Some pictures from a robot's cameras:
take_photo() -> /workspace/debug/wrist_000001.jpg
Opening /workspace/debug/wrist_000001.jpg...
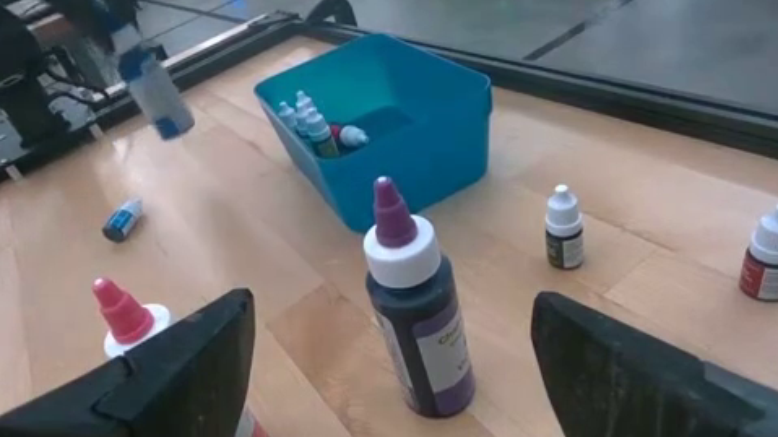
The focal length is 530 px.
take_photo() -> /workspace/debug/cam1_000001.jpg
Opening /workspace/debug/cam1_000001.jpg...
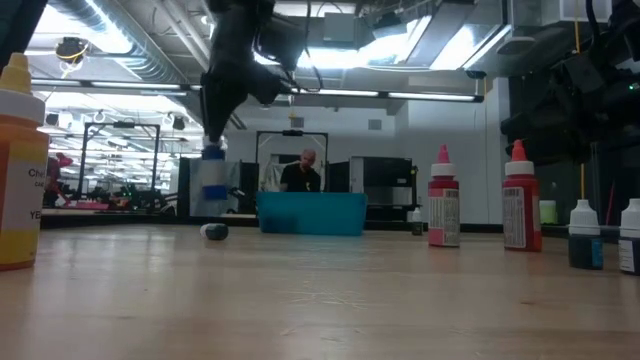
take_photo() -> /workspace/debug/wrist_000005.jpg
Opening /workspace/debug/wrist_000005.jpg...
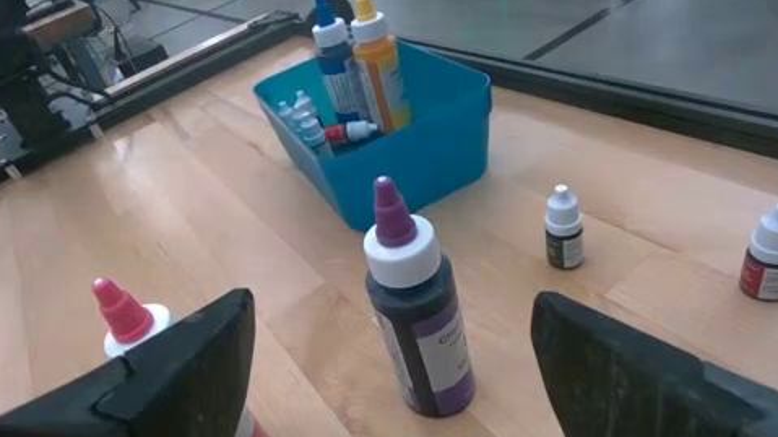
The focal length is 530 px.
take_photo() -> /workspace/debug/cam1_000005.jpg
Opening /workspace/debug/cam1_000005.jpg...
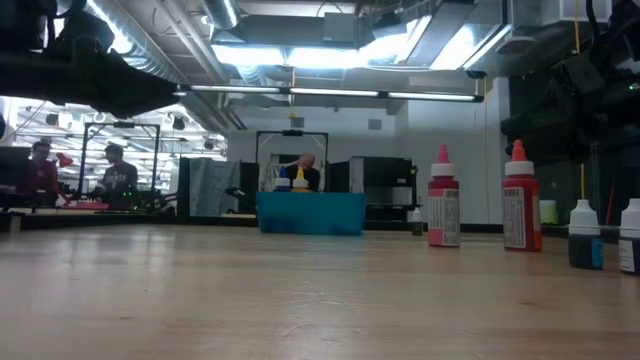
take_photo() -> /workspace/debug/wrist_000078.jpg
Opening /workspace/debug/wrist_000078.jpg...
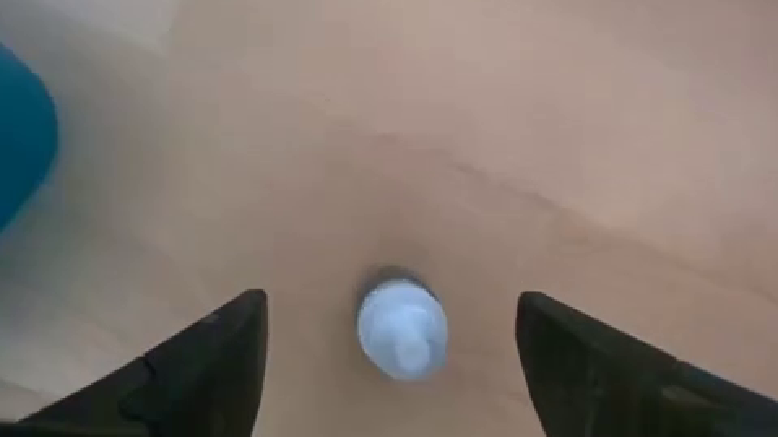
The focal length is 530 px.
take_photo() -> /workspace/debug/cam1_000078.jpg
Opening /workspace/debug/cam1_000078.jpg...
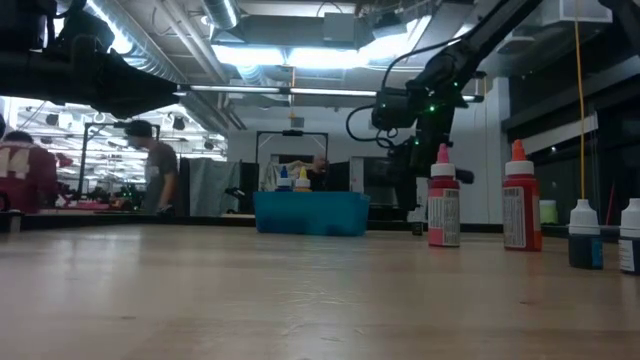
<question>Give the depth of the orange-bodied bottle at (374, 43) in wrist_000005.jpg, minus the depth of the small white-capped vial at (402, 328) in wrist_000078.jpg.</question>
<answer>29.7cm</answer>
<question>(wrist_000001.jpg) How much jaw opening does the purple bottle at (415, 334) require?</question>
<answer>About 3.2cm</answer>
